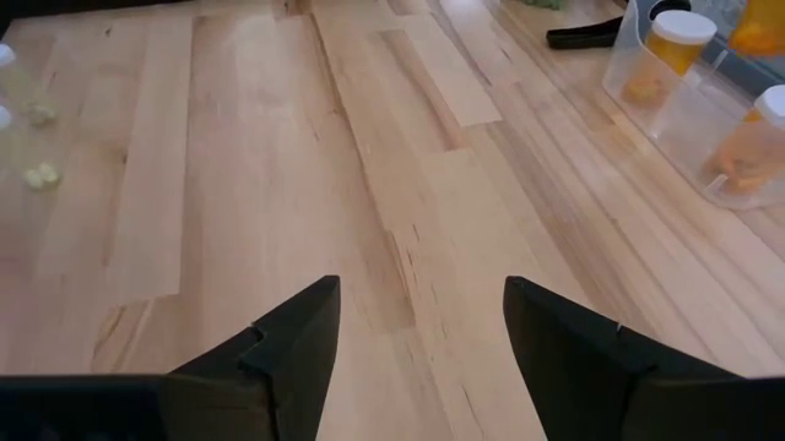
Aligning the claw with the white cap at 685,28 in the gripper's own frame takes 22 centimeters right and 9 centimeters up.
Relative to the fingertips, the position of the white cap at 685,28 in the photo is higher.
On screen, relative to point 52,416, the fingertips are higher.
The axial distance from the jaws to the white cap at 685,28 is 26 centimeters.
